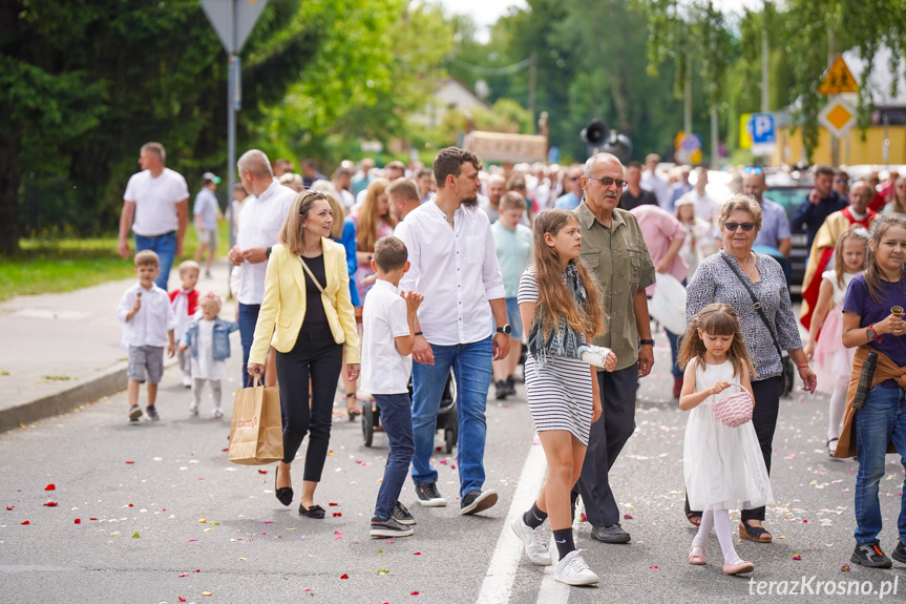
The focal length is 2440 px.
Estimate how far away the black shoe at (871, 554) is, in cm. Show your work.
Edge pixels: (850, 559), (892, 561)
Real span across the line of sight ≈ 20.1 cm
Span in pixels = √((892 − 850)² + (561 − 559)²) = 42 px
Distance from the camera = focal length × real span ÷ span in pixels = 2440 × 20.1 ÷ 42 = 1167.7 cm
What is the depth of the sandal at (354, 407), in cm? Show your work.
Edge pixels: (349, 393), (354, 421)
Real span across the line of sight ≈ 23.4 cm
Span in pixels = √((354 − 349)² + (421 − 393)²) = 28 px
Distance from the camera = focal length × real span ÷ span in pixels = 2440 × 23.4 ÷ 28 = 2039.1 cm
